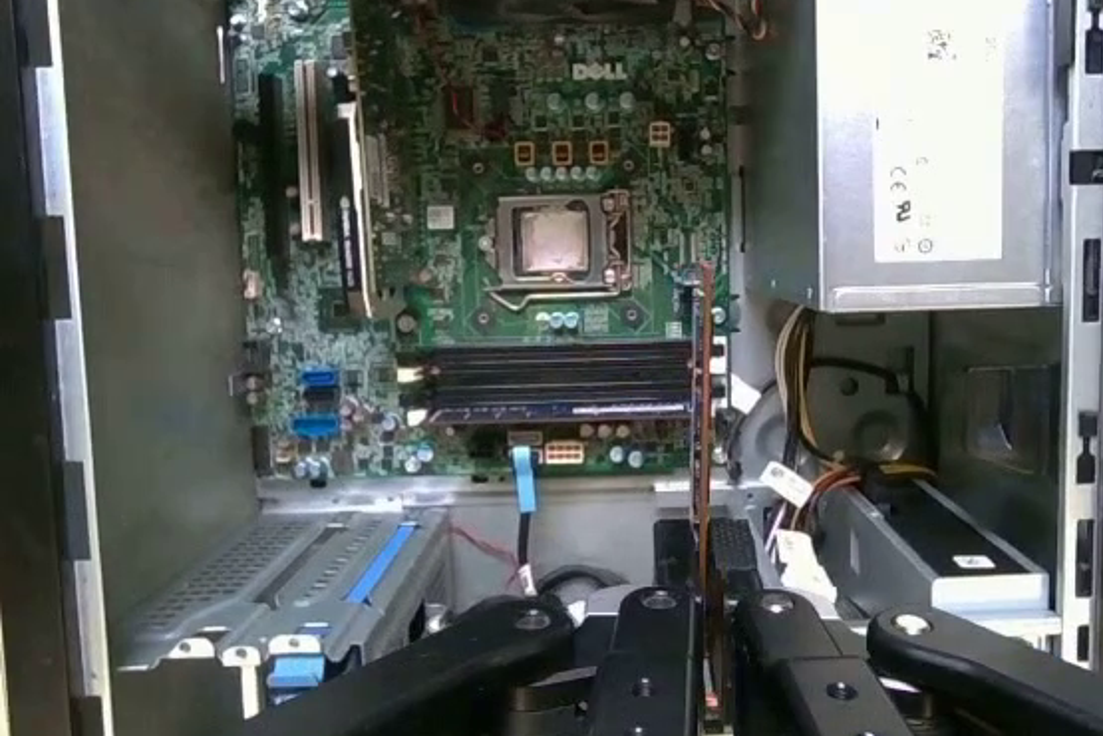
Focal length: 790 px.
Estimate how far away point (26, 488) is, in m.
0.240
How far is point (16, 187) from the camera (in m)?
0.234
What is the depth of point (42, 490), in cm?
24.1
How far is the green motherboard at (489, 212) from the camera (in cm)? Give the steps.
Actual span ≈ 24.4 cm
Endpoints: (242, 217), (729, 209)
Span in pixels = √((729 − 242)² + (217 − 209)²) = 487 px
Distance from the camera = focal length × actual span ÷ span in pixels = 790 × 24.4 ÷ 487 = 39.6 cm
